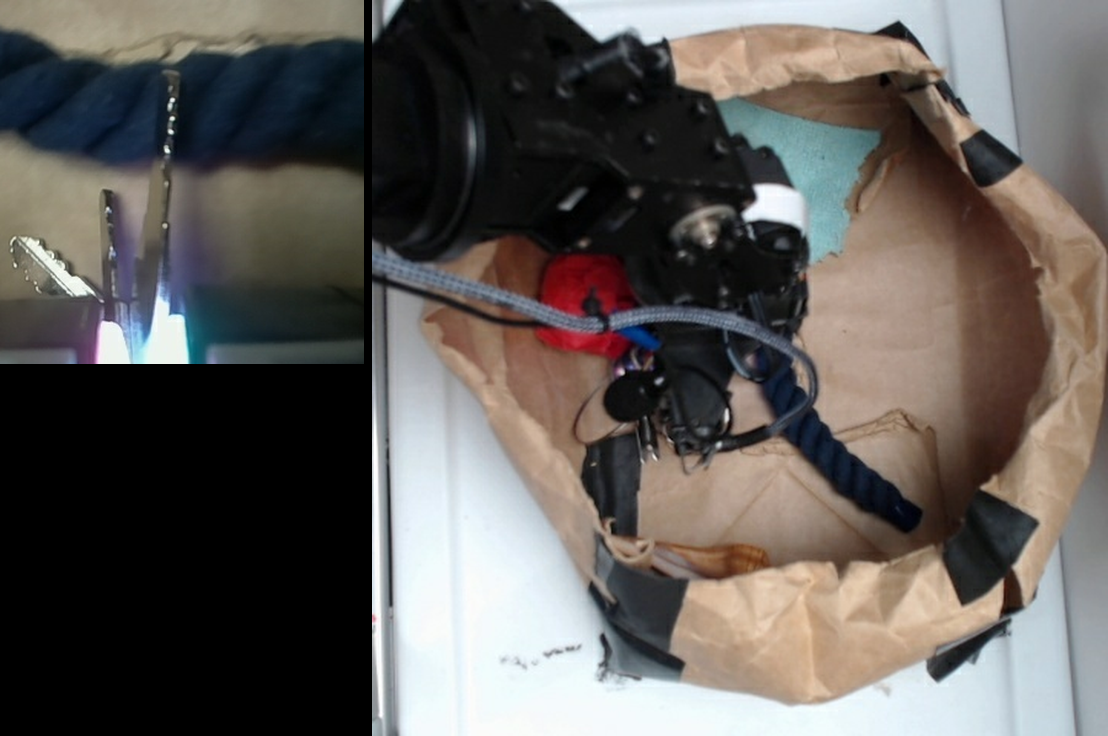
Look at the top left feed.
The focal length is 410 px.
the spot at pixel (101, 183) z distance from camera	7.5cm.
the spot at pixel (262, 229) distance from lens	7.8cm.
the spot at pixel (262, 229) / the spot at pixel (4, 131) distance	5.1cm.
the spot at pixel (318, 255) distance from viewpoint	7.8cm.
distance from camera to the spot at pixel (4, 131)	7.1cm.
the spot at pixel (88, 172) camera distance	7.5cm.
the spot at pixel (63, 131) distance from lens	7.1cm.
